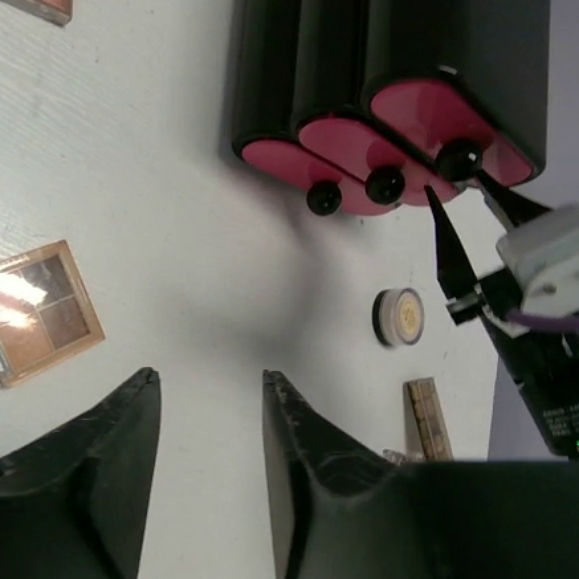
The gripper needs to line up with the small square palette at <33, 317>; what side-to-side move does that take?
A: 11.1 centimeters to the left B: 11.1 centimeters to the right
A
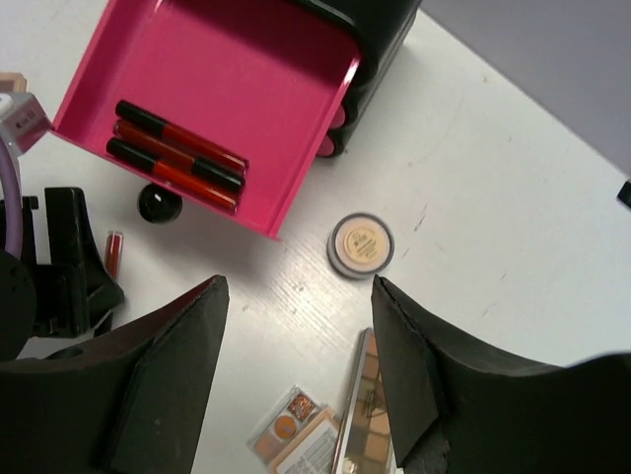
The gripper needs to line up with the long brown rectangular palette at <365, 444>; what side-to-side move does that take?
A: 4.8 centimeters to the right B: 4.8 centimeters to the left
A
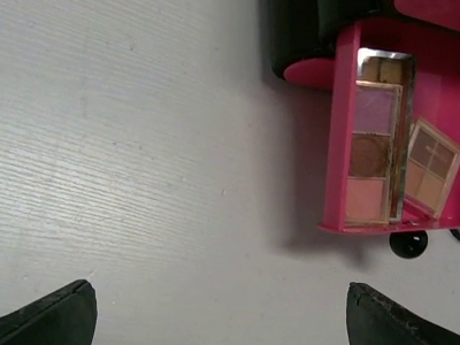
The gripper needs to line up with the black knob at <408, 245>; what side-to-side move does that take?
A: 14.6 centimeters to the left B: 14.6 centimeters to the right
B
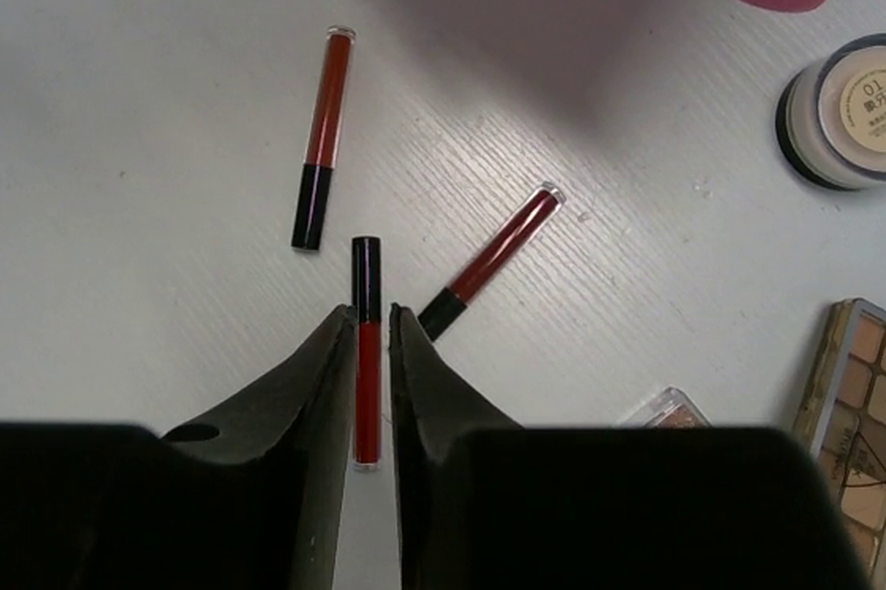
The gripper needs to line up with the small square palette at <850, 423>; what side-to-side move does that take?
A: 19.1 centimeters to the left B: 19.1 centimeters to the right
B
